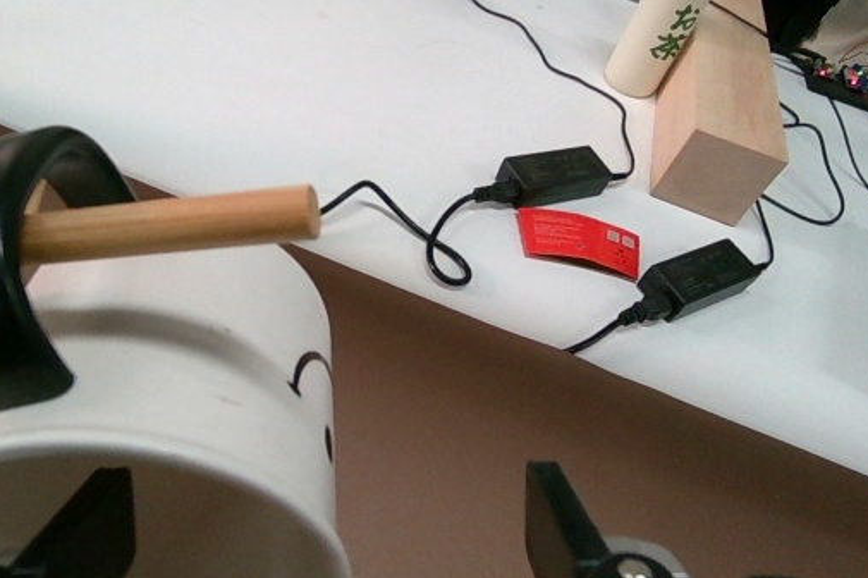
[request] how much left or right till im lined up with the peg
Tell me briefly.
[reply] Estimate: 1.0 inches to the left.
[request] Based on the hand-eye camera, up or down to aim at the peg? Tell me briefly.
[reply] Move up in the image.
